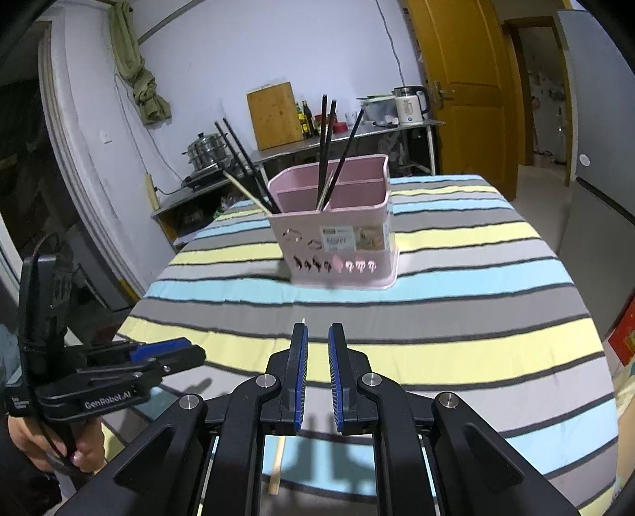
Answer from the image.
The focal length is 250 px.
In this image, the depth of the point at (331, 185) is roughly 10.7 inches.
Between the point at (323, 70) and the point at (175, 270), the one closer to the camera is the point at (175, 270).
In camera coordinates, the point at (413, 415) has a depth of 2.4 inches.
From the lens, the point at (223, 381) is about 9.4 inches away.
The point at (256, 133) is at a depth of 60.4 inches.
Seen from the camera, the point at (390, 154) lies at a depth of 62.3 inches.
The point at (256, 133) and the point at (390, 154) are 36.7 inches apart.
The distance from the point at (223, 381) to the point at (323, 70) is 71.5 inches.
